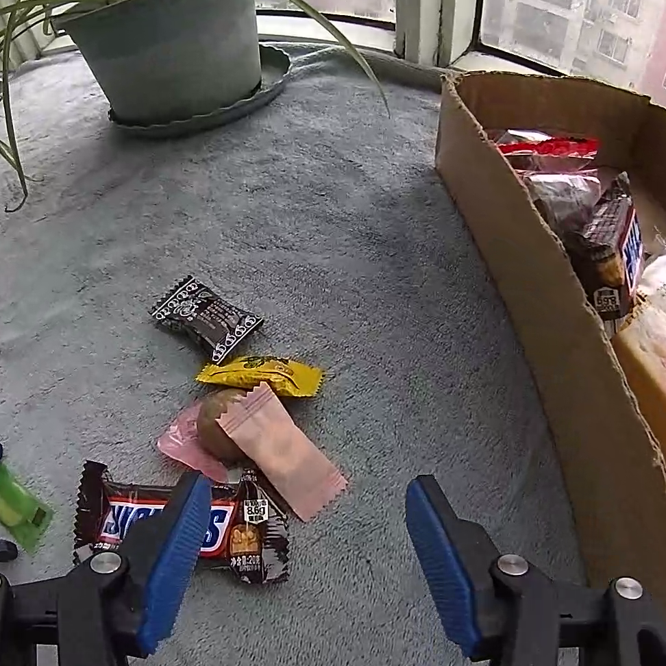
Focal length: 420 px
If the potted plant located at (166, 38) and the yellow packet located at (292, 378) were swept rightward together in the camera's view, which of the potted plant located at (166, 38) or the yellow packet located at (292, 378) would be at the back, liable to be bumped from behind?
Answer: The potted plant
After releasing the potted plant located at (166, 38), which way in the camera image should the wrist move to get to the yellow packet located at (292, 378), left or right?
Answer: Right
